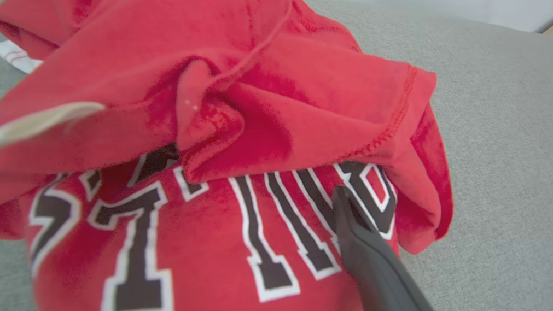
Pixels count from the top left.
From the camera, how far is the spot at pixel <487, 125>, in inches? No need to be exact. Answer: 8 in
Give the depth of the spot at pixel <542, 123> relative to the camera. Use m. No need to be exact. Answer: 0.23 m
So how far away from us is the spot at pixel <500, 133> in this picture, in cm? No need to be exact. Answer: 21 cm
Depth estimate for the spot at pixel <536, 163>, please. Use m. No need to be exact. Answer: 0.21 m
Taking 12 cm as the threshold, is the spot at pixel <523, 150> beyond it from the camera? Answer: yep
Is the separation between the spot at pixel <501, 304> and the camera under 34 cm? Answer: yep
